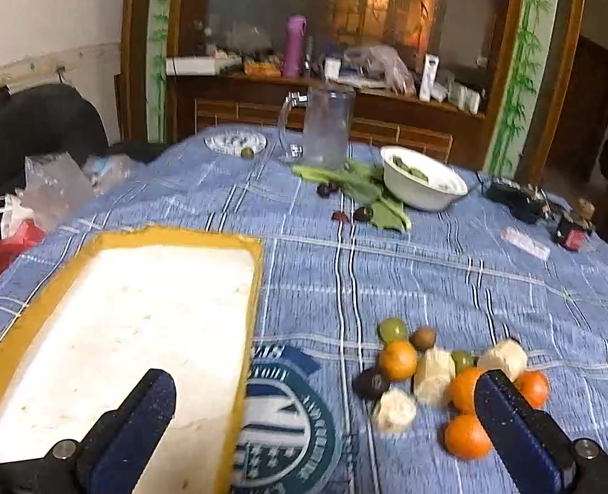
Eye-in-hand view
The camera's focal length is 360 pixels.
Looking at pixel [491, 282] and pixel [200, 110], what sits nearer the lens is pixel [491, 282].
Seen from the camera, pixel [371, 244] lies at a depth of 41.4 centimetres.
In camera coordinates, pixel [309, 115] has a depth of 55.5 centimetres.
